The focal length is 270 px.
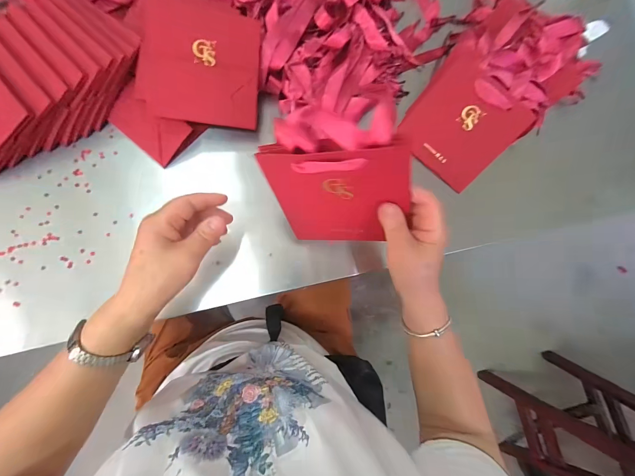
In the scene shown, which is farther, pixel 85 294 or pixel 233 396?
pixel 85 294

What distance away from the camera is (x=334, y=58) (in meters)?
0.399

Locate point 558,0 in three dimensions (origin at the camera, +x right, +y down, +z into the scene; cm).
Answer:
(46.0, -45.4, 51.6)

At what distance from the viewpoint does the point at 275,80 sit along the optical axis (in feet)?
1.295

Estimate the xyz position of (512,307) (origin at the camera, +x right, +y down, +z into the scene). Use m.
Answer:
(0.923, 0.328, 1.278)

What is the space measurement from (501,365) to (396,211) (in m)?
1.503

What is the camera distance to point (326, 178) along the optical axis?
0.862ft

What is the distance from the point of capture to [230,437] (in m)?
0.234

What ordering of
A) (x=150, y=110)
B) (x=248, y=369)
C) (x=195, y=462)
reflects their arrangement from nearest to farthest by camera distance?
(x=195, y=462)
(x=248, y=369)
(x=150, y=110)

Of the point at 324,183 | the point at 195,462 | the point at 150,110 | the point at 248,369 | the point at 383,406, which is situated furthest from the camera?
the point at 383,406

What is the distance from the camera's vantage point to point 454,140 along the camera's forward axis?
1.352 ft

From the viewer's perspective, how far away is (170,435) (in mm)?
218

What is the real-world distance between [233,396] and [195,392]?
0.154 feet

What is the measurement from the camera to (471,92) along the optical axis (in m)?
0.393

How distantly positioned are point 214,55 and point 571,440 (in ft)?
4.626

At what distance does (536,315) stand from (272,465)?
1.429 meters

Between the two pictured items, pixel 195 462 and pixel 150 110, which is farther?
pixel 150 110

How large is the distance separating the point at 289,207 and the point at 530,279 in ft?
4.836

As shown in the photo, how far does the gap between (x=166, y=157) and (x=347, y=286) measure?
36.4 centimetres

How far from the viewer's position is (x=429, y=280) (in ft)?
0.911

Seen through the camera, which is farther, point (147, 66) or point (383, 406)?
point (383, 406)

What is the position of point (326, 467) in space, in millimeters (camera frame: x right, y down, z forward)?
(7, 169, 199)

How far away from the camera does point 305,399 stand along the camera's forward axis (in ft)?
0.842
